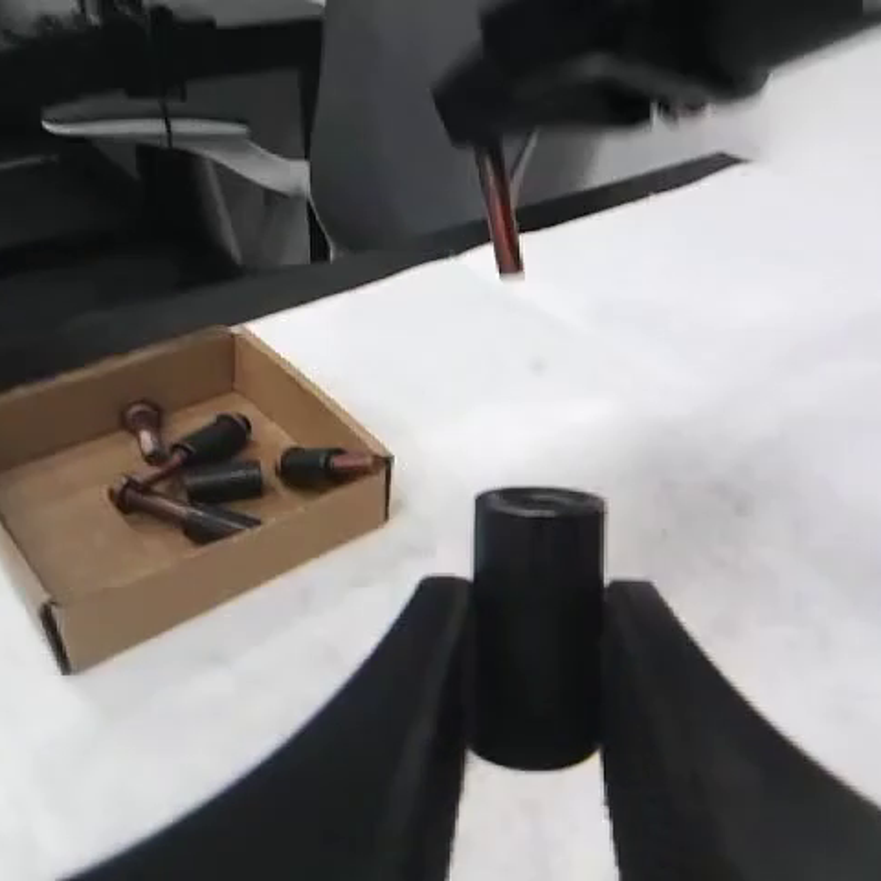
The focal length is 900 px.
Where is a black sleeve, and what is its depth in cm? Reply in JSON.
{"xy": [538, 535], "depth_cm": 10.7}
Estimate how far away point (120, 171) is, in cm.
224.9
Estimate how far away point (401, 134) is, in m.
1.103
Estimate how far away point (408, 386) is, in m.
0.537
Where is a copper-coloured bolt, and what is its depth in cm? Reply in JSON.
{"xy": [498, 215], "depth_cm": 29.2}
